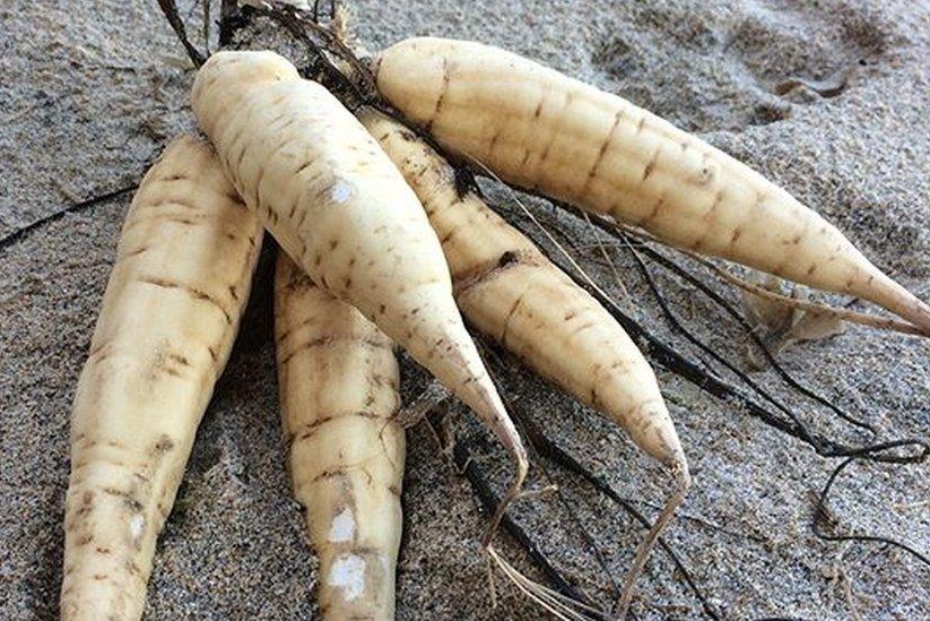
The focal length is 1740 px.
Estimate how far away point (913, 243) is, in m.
0.460
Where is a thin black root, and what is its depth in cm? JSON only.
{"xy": [17, 239], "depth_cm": 43.3}
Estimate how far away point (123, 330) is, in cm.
37.7
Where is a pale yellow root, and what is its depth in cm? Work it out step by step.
Pixel: (540, 311)
Edges: (374, 114), (683, 498)
Apparent size = √((683 − 374)² + (498 − 114)²) = 493 px
Actual size ≈ 11.0 cm
Distance = focal length × actual size / apparent size = 1740 × 11.0 / 493 = 38.8 cm
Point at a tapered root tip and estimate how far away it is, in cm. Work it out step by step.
Pixel: (654, 533)
Edges: (616, 618), (687, 463)
Apparent size = √((687 − 616)² + (618 − 463)²) = 170 px
Actual size ≈ 3.4 cm
Distance = focal length × actual size / apparent size = 1740 × 3.4 / 170 = 34.8 cm
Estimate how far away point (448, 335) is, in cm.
35.3
